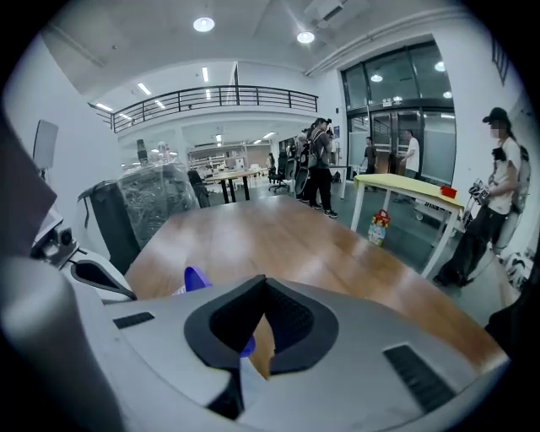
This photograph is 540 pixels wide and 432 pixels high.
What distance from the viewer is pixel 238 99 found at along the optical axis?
3.21 meters

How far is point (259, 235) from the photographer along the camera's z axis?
0.33 meters

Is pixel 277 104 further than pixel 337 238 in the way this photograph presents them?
Yes

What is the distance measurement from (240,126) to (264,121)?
838 mm

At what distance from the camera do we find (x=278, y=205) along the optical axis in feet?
1.71

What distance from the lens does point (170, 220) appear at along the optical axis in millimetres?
461

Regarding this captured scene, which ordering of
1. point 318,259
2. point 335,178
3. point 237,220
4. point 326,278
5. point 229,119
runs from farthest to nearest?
point 335,178 → point 229,119 → point 237,220 → point 318,259 → point 326,278

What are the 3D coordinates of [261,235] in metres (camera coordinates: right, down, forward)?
(-0.014, 0.055, 0.330)

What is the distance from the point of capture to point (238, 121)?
135.13 inches

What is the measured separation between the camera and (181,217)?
487 mm

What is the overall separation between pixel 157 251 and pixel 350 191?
12.775ft

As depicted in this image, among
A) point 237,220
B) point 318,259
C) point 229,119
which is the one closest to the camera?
point 318,259

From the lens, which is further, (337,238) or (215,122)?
(215,122)

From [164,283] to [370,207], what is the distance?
3111 millimetres

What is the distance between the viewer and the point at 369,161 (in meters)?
3.21

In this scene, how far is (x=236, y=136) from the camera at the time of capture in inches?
177.05

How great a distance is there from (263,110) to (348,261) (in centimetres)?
460.1

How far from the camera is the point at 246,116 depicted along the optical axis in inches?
131.97

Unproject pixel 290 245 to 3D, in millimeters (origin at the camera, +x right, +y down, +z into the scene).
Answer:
(55, 69, 285)

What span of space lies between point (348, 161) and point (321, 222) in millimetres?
4950

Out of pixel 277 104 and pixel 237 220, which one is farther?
pixel 277 104

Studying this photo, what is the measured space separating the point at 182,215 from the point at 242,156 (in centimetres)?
434.3

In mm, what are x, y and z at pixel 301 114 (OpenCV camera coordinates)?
(1225, -3524, 3706)
